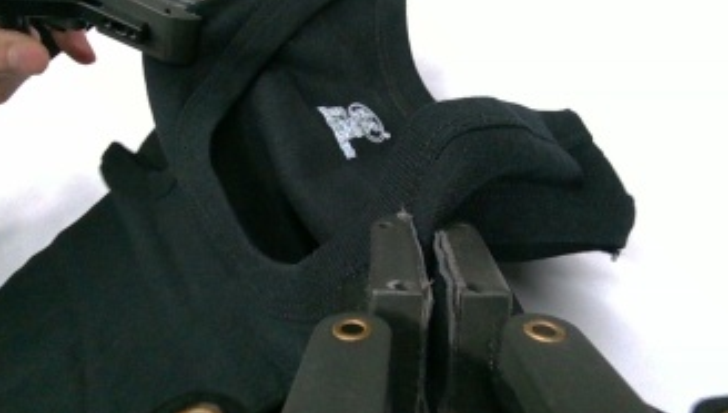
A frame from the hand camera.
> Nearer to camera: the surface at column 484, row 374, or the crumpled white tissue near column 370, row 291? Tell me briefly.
I can't tell, because I don't see any crumpled white tissue.
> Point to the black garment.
column 267, row 225
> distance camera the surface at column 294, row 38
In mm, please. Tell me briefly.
Roughly 207 millimetres.
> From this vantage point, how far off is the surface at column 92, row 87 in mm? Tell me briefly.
That's 408 millimetres.
